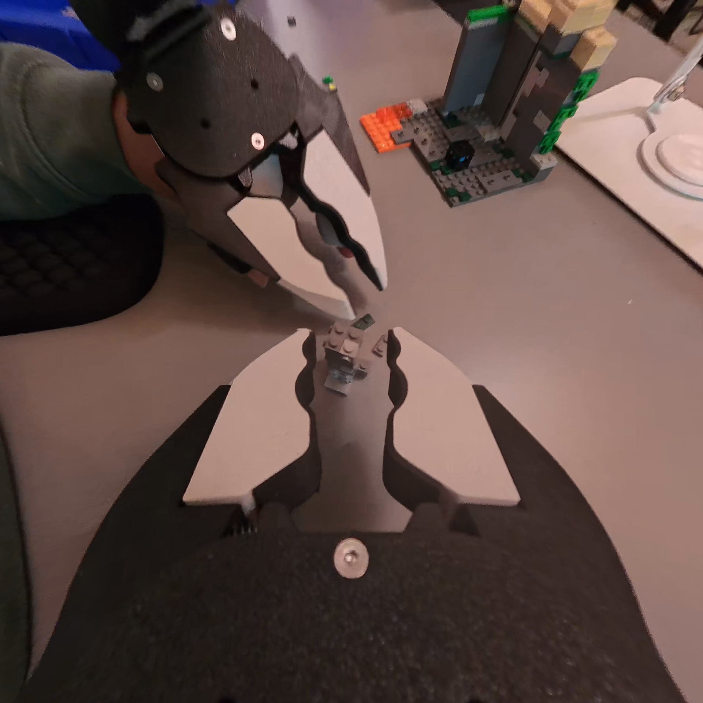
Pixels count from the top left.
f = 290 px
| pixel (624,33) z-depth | 35 centimetres |
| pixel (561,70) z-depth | 21 centimetres |
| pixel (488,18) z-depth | 22 centimetres |
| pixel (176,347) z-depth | 20 centimetres |
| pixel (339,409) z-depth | 19 centimetres |
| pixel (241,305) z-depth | 22 centimetres |
